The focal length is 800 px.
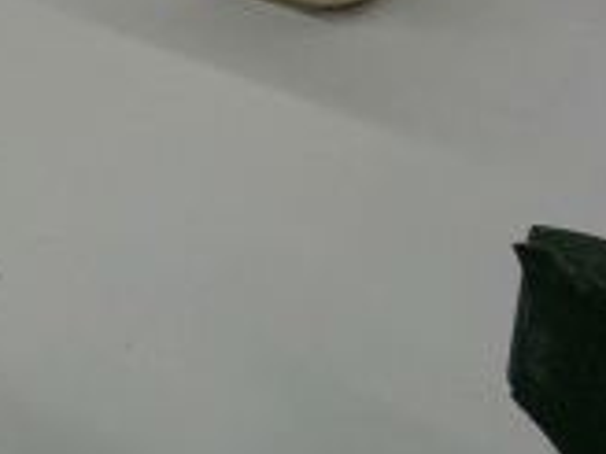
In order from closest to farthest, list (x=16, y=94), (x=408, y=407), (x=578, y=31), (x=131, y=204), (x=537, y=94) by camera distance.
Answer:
1. (x=408, y=407)
2. (x=131, y=204)
3. (x=16, y=94)
4. (x=537, y=94)
5. (x=578, y=31)

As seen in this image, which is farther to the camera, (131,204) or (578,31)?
(578,31)

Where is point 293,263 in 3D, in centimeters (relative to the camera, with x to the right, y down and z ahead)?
(-0.3, 1.0, 22.0)

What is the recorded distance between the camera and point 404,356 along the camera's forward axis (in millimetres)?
201

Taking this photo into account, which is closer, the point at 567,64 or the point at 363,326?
the point at 363,326

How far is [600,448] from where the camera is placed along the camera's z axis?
9.2 centimetres

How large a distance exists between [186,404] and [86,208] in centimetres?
7.3

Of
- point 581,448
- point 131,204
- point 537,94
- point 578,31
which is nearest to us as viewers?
point 581,448

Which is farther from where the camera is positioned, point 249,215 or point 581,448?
point 249,215

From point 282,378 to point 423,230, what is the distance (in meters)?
0.067

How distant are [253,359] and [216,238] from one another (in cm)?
4.2

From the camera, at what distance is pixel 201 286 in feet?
0.688

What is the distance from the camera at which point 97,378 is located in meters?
0.185

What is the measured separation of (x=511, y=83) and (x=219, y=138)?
108 mm

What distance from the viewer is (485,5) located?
1.097 feet

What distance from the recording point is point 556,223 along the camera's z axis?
24.4cm

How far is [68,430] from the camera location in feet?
0.571

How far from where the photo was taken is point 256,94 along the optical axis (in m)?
0.275

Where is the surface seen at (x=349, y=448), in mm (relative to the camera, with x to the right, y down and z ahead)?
(9, 49, 181)

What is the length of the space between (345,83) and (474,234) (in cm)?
7.9

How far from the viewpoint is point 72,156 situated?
0.242m

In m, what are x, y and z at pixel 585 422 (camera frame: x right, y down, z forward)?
(0.030, 0.022, 0.094)
